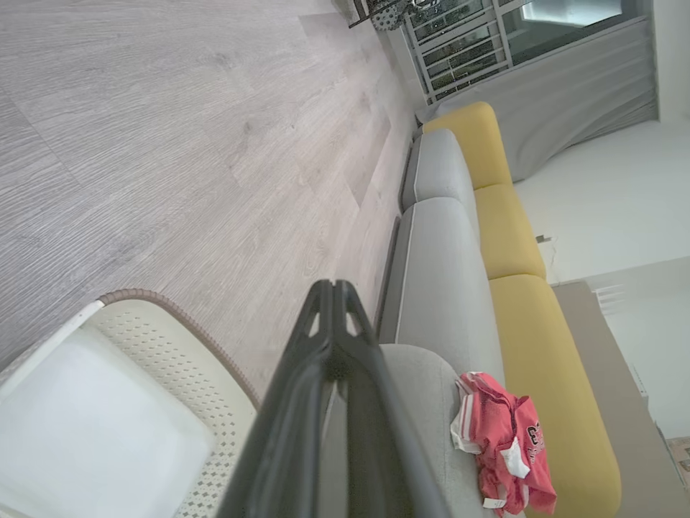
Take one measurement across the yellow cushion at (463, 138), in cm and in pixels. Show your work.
Real size ≈ 67.0 cm
Opposite edges: (455, 111), (480, 187)
Apparent size = √((480 - 455)² + (187 - 111)²) = 80 px
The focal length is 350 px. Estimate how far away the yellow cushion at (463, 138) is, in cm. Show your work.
Depth = focal length · real size / apparent size = 350 · 67.0 / 80 = 293.1 cm
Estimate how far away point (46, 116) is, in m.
0.475
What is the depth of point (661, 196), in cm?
247.7
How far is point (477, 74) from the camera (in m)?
3.624
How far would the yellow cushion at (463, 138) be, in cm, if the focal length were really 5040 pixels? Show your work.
Depth = focal length · real size / apparent size = 5040 · 67.0 / 80 = 4221.0 cm
